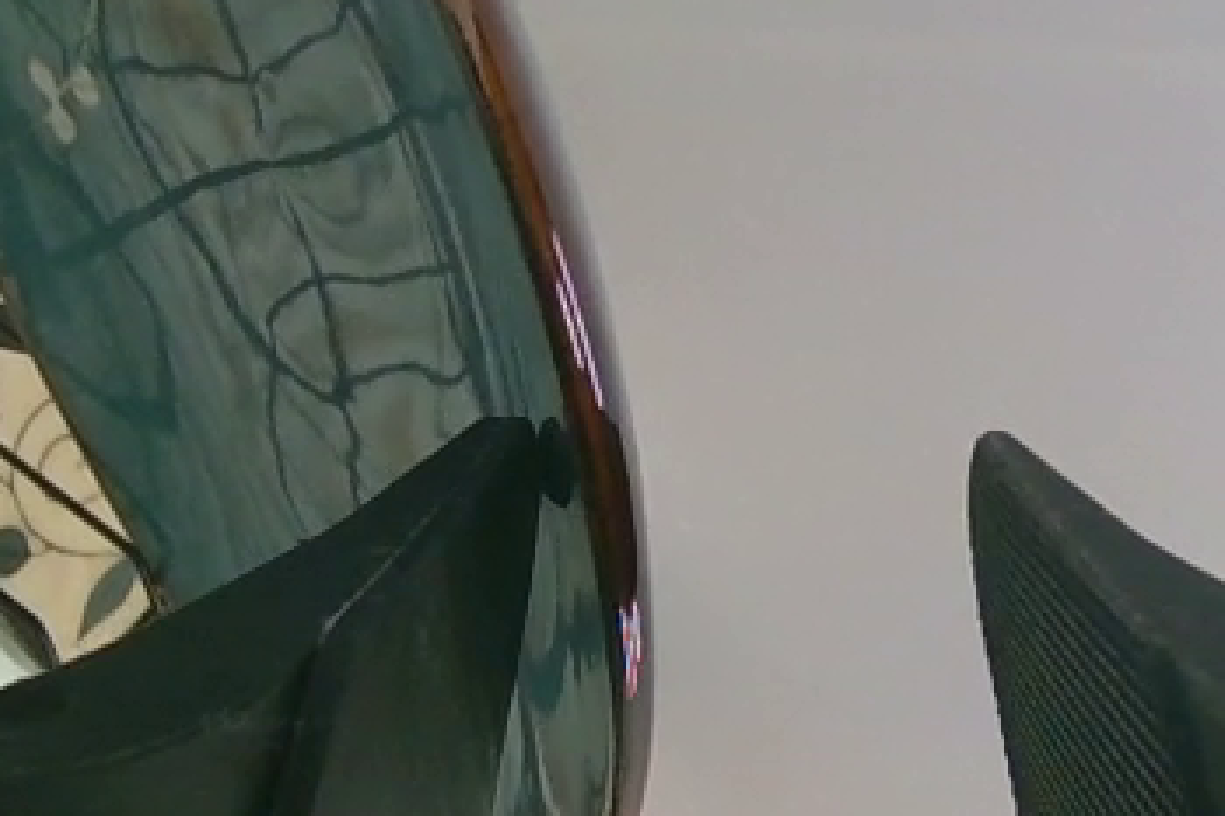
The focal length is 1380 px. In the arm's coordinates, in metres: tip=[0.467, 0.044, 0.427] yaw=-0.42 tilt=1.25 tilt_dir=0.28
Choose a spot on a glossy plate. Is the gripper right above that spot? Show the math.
Glossy plate: at (218, 85)
Spot straight below the gripper: (368, 397)
Offset right in the image ≈ -0.006 m
Offset up in the image ≈ 0.038 m
Image right, in the arm's axes = (cos(yaw), sin(yaw)) = (cos(-0.42), sin(-0.42)) = (0.913, -0.408)
Image up, in the arm's axes = (-sin(yaw), cos(yaw)) = (0.408, 0.913)
Move = offset right · image right + offset up · image up = -0.006 · (0.913, -0.408) + 0.038 · (0.408, 0.913) = (0.010, 0.037) m
Goal = tip + move = (0.467, 0.044) + (0.010, 0.037) = (0.477, 0.081) m
Length of the move = √(0.010² + 0.037²) = 0.038 m
Lined up (within 0.02 m)? 0.038 ≥ 0.02, so no
